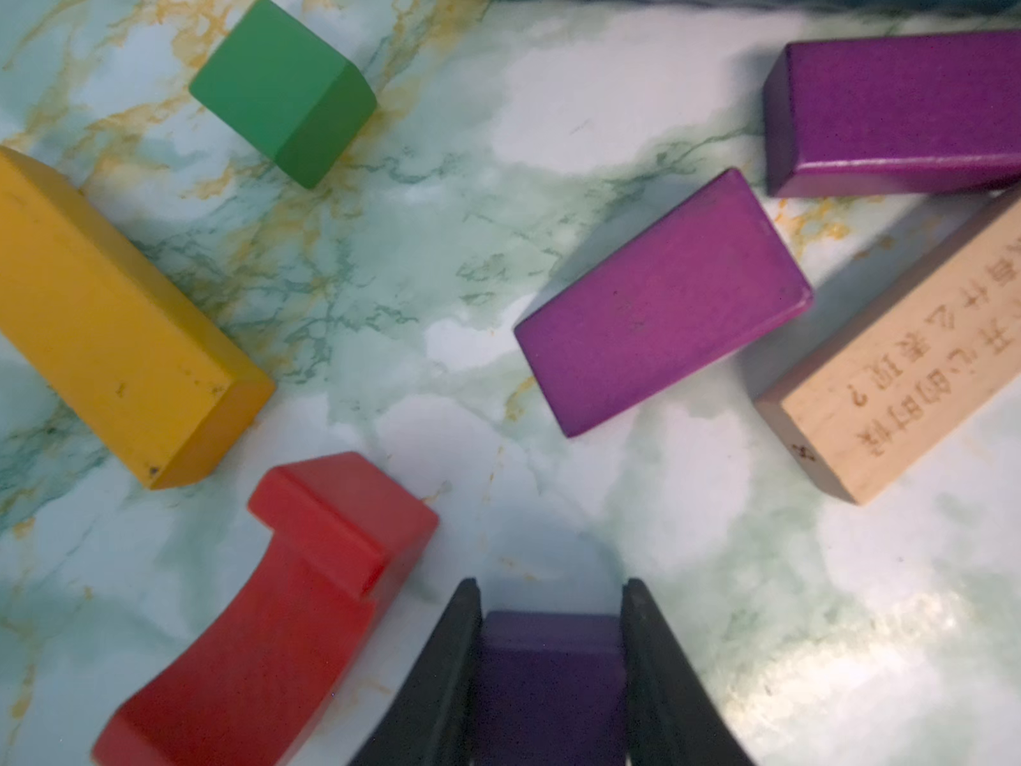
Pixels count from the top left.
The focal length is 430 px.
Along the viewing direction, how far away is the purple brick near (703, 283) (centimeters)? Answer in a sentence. It's about 8.9 cm away.
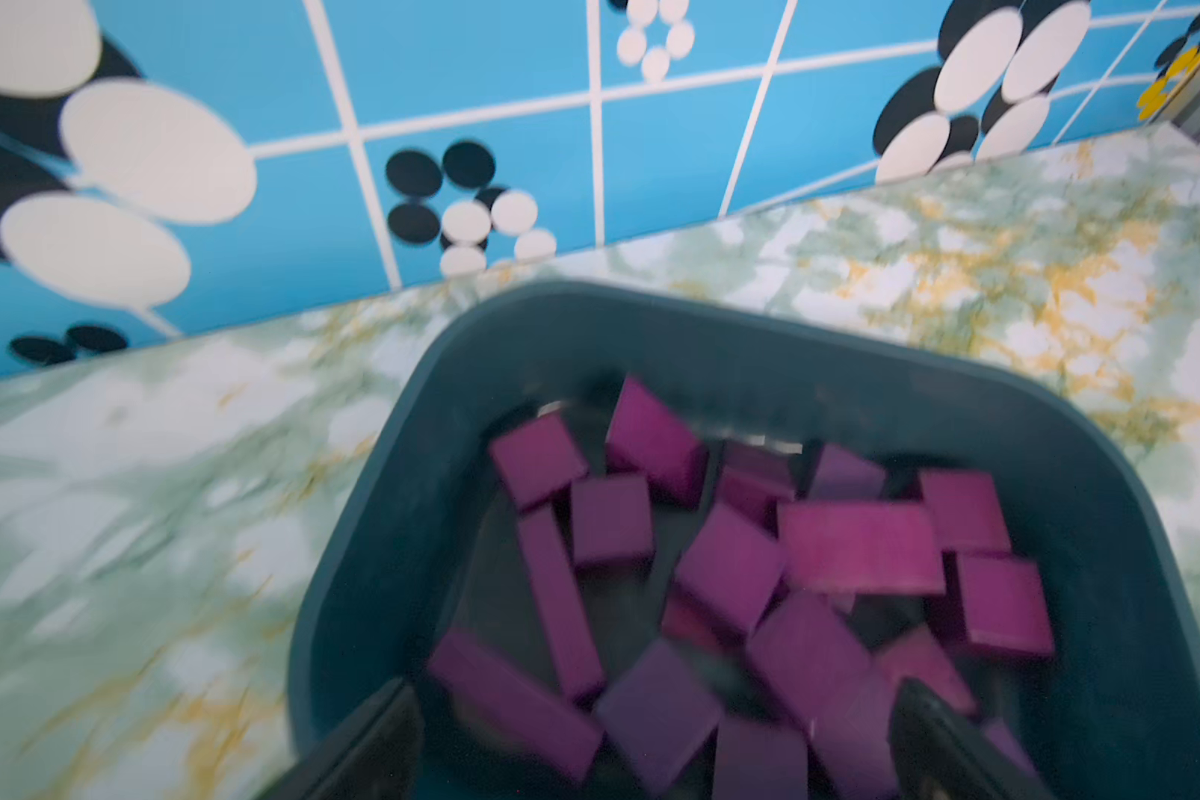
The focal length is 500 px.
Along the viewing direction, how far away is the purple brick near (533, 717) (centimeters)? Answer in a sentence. It's about 15.1 cm away.
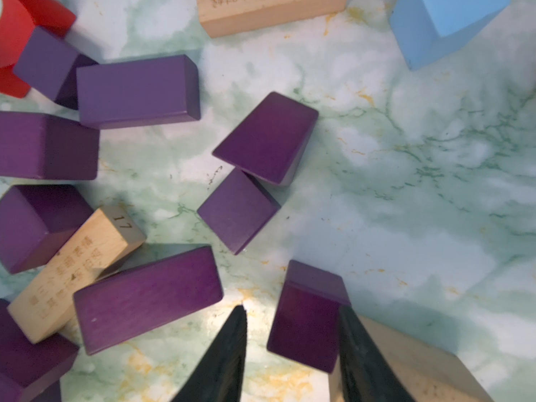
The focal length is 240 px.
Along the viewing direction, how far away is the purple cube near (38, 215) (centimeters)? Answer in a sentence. It's about 11.5 cm away.
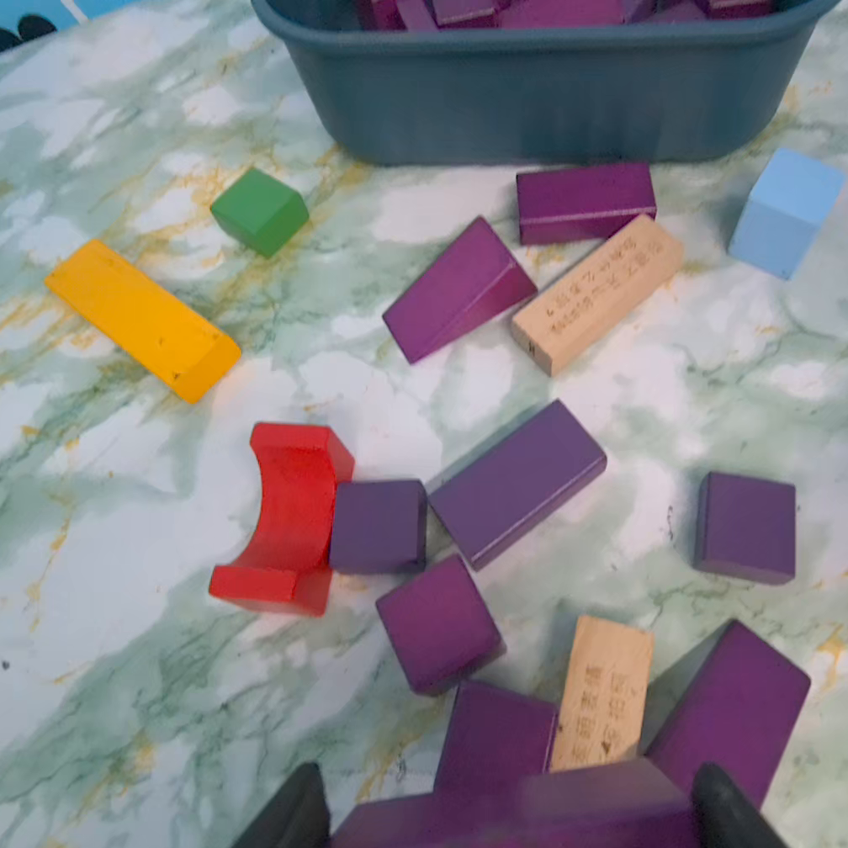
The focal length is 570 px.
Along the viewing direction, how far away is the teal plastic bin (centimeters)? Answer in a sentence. It's about 23.2 cm away.
